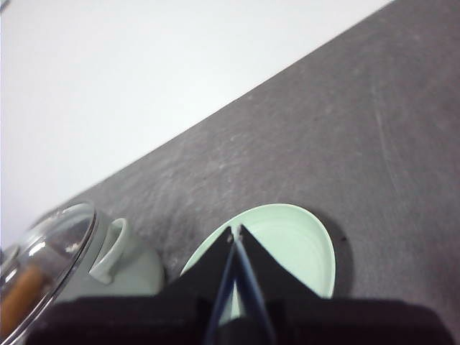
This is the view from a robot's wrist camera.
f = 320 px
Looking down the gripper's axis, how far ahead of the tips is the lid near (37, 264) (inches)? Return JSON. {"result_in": 10}
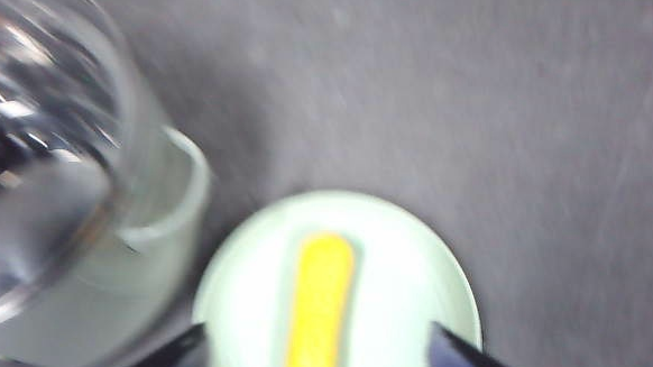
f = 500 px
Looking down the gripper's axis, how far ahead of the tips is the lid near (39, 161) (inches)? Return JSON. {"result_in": 11}
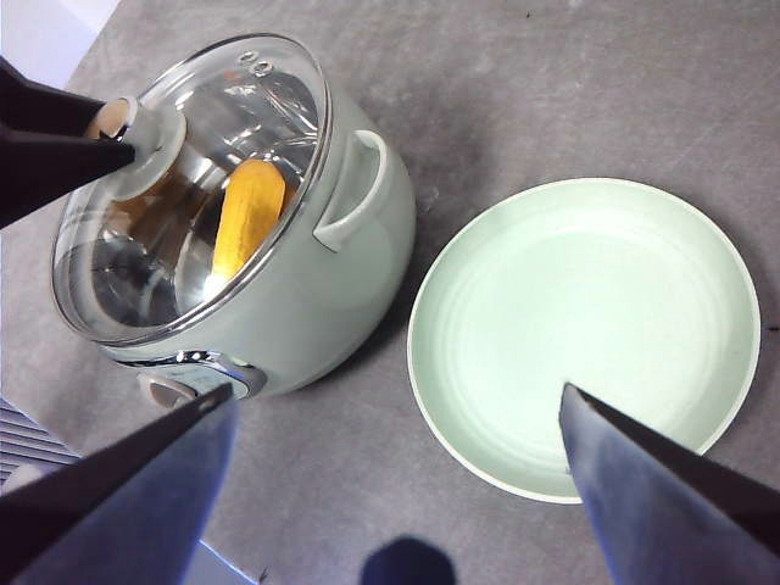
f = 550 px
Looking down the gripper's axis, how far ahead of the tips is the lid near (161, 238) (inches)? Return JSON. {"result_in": 12}
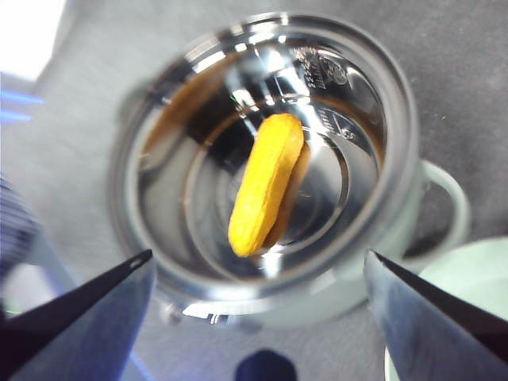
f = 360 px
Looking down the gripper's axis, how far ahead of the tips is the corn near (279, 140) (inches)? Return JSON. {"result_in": 7}
